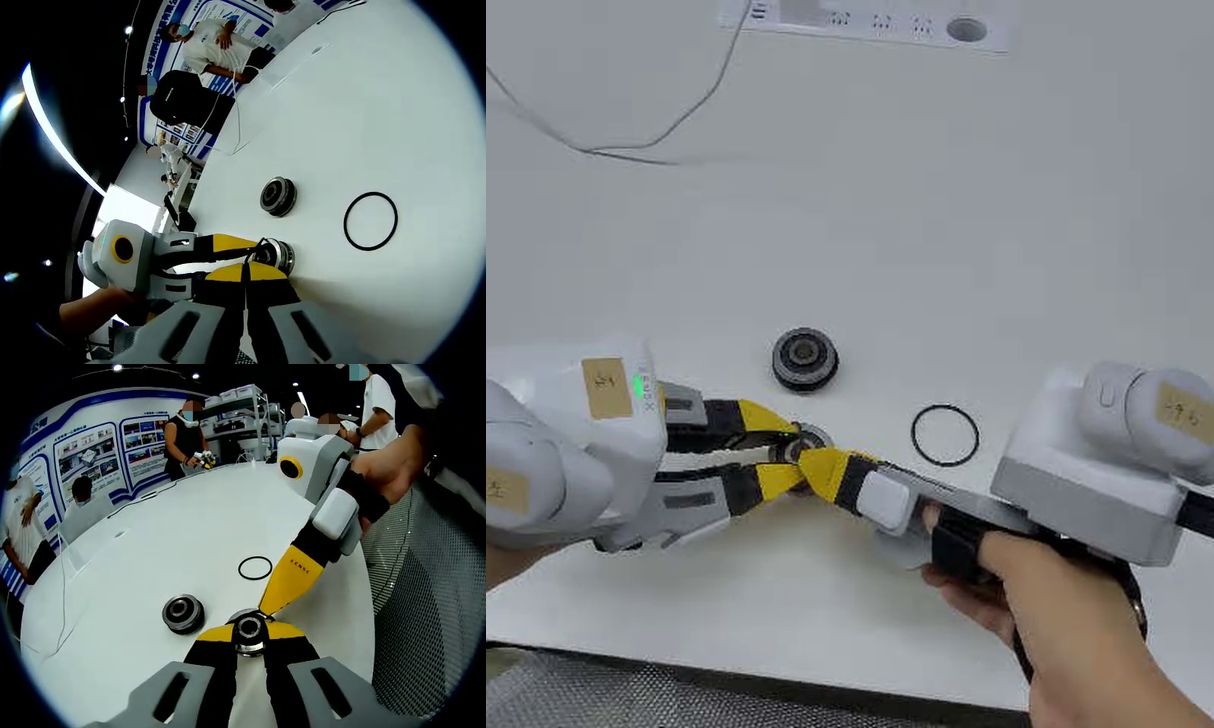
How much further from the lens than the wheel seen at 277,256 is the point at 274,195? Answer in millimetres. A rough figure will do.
40 mm.
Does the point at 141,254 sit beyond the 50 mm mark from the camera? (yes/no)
Yes.
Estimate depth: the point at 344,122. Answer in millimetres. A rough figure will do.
141 mm.
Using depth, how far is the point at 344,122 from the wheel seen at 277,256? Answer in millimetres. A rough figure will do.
153 mm.
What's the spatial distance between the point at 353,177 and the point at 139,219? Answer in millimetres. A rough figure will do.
4119 mm.
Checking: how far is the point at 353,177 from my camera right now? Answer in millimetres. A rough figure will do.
113 mm.
